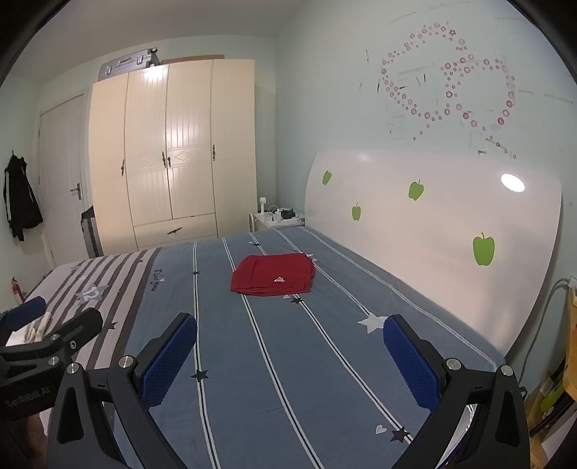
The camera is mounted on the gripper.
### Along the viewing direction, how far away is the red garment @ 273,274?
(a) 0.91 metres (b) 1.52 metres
a

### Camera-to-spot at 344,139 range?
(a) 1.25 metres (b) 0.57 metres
a

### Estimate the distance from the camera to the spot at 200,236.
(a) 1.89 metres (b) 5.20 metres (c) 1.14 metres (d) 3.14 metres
a

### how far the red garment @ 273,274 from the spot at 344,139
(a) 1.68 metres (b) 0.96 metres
b

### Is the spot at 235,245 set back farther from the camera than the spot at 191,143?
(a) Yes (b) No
b

